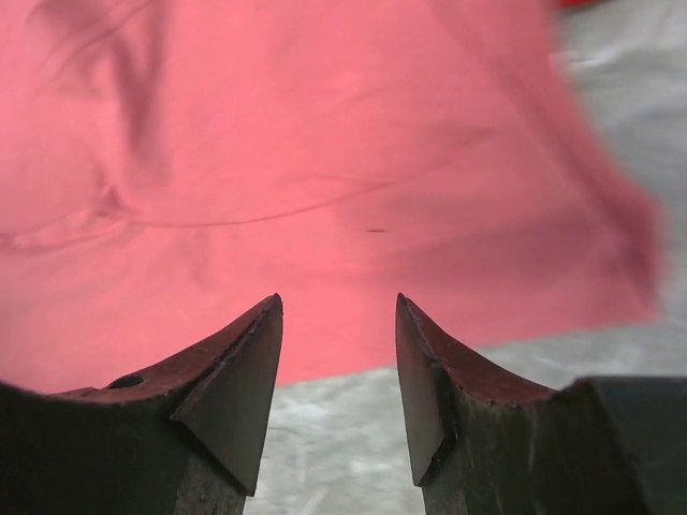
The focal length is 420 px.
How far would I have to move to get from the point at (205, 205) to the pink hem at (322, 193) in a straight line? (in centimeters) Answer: 6.4 cm
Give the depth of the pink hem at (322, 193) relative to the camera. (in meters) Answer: 0.212 m
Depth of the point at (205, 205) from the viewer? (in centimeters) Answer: 22.3 cm
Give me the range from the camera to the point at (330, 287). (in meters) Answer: 0.222 m
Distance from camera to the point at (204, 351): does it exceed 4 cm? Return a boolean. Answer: True
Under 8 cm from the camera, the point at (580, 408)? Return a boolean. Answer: True
